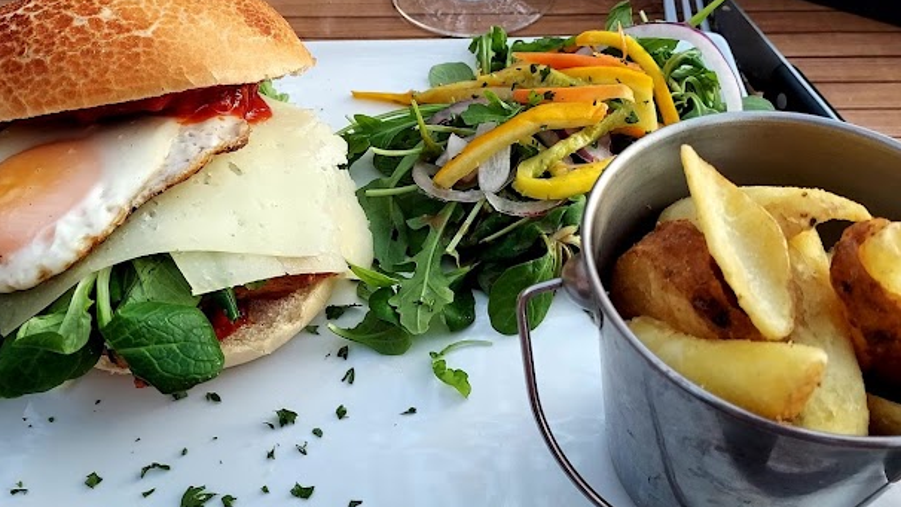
Q: Which of these two is further from the camera: the burger @ <131, 191>, the potato wedge @ <785, 207>? Reply in plain English.
A: As for the burger @ <131, 191> and the potato wedge @ <785, 207>, the farther away is the burger.
